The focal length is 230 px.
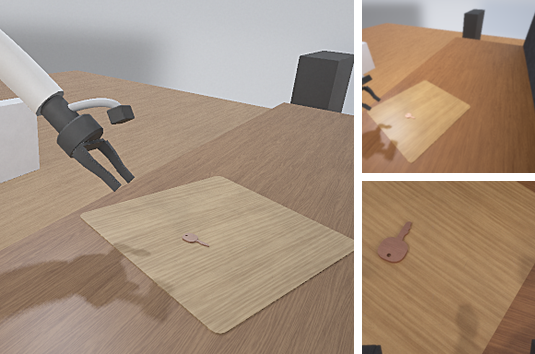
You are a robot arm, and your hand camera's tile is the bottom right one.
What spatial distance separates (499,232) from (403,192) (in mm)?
119

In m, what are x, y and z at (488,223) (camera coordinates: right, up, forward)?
(0.046, 0.051, 0.262)

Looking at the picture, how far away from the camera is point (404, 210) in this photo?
0.252 meters

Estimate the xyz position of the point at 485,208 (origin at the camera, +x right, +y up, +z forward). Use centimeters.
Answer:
(4.5, 7.2, 27.3)

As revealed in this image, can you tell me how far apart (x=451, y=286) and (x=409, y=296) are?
0.133ft

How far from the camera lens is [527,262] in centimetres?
24.5

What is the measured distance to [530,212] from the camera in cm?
28.2

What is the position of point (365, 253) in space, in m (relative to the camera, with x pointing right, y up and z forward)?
(-0.078, 0.014, 0.220)

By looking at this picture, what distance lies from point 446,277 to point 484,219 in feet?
0.293

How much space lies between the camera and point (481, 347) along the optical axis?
19.5 centimetres

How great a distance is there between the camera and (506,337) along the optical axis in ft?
0.672

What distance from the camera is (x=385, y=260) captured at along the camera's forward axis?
218 millimetres

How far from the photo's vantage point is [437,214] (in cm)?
25.6

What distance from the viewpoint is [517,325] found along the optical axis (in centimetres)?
21.2

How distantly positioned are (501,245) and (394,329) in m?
0.142

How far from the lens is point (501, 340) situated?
0.203m

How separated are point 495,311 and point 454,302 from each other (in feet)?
0.132
